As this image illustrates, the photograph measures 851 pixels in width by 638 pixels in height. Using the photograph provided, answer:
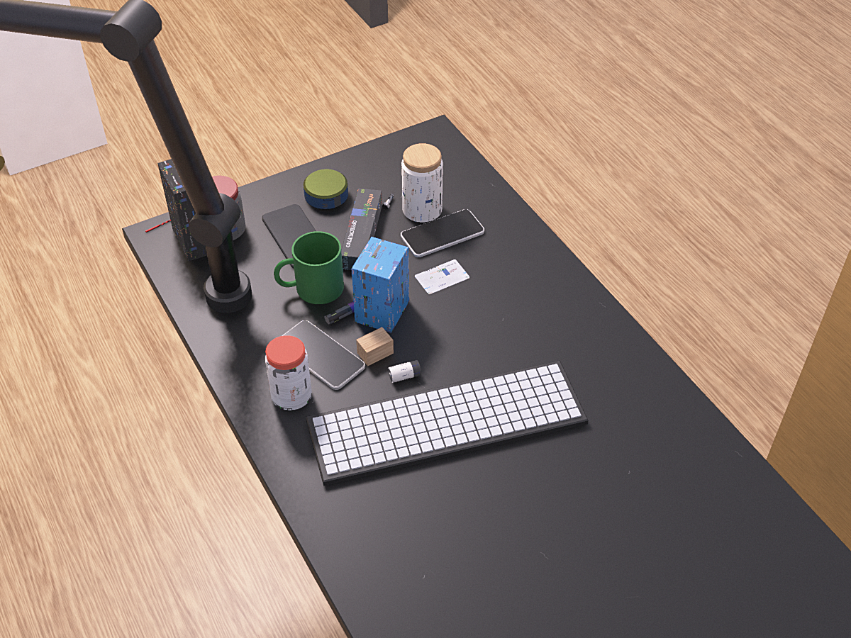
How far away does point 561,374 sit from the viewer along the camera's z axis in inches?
72.66

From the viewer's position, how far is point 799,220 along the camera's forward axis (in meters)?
3.450

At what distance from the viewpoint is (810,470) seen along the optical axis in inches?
91.04

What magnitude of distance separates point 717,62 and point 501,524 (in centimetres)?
279.1

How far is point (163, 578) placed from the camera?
2.624m

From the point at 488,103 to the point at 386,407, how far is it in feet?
7.346

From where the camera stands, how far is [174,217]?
6.607ft

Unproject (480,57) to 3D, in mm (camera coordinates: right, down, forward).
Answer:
(198, -940, 4018)

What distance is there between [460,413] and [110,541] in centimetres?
127.1

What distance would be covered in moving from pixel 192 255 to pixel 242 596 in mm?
943

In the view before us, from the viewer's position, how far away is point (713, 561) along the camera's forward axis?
163.3 centimetres

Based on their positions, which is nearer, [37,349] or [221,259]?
[221,259]

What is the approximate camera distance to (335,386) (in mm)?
1839

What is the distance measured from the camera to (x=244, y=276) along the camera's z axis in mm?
1969

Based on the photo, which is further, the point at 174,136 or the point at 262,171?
the point at 262,171

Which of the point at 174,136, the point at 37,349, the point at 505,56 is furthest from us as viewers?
the point at 505,56

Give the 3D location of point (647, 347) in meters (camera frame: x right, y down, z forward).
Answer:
(0.380, 0.048, 1.908)
